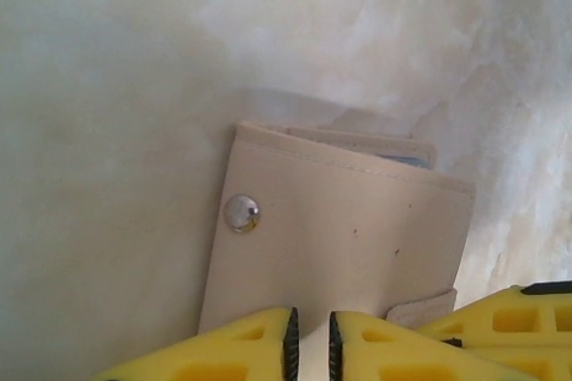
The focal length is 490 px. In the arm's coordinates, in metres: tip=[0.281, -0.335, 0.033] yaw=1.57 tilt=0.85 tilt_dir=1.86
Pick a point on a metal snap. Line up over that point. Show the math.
Metal snap: pixel (242, 215)
Going straight down, the gripper lands at: (301, 325)
Offset right in the picture ≈ -0.008 m
Offset up in the picture ≈ 0.023 m
Picture right, in the arm's axes = (cos(yaw), sin(yaw)) = (cos(1.57), sin(1.57)) = (0.001, 1.000)
Picture up, in the arm's axes = (-sin(yaw), cos(yaw)) = (-1.000, 0.001)
Move = offset right * picture right + offset up * picture up = -0.008 * (0.001, 1.000) + 0.023 * (-1.000, 0.001) = (-0.023, -0.008) m
Target = tip + move = (0.281, -0.335) + (-0.023, -0.008) = (0.258, -0.343) m
Length of the move = sqrt((-0.023)^2 + (-0.008)^2) = 0.024 m
Lined up before moving (within 0.02 m)? 0.024 >= 0.02, so no
